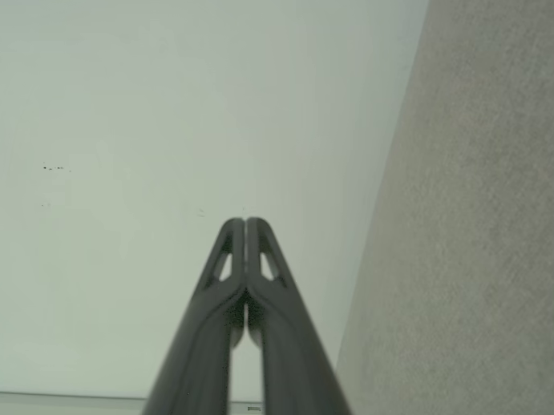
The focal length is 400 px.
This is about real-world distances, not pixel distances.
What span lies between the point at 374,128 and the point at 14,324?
0.857 metres

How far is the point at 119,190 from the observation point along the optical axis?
67.0 cm

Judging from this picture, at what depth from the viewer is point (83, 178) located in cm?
65.3

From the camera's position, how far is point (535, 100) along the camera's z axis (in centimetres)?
19.9

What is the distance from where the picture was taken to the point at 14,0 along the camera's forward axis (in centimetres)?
49.2

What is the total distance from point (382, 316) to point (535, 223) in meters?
0.233

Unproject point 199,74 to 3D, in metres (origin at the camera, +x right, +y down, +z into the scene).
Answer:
(-0.114, -0.196, 0.565)

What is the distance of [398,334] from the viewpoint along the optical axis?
36.3 cm

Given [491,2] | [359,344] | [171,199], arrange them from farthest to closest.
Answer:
1. [171,199]
2. [359,344]
3. [491,2]

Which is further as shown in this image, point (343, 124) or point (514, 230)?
point (343, 124)

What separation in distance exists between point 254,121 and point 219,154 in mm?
82

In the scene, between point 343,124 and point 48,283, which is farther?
point 48,283

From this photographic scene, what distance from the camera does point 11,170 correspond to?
2.078 ft

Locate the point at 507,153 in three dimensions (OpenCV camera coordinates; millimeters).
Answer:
(123, -29, 219)

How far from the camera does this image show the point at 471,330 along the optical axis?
9.78 inches

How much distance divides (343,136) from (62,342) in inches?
29.35

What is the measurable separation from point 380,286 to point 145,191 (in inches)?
17.30

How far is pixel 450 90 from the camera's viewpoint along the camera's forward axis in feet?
0.923

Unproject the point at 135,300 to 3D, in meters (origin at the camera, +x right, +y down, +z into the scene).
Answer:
(-0.307, 0.202, 0.826)

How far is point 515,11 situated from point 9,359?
43.85 inches

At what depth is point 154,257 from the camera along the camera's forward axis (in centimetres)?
76.6

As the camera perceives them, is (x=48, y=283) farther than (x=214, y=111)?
Yes

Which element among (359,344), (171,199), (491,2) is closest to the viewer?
(491,2)
